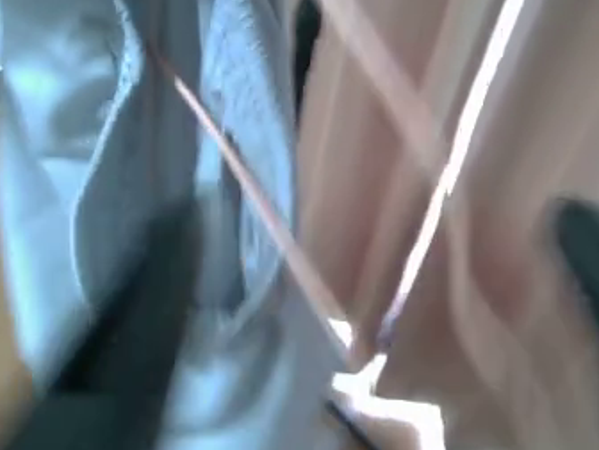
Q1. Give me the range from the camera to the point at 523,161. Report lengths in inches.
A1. 27.6 in

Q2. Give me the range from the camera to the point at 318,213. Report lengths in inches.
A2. 40.8 in

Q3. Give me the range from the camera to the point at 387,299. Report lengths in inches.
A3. 41.1 in

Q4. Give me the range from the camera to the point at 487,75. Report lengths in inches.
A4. 26.9 in

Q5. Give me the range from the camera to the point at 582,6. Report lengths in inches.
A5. 22.0 in

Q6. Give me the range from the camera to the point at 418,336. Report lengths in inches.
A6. 40.9 in

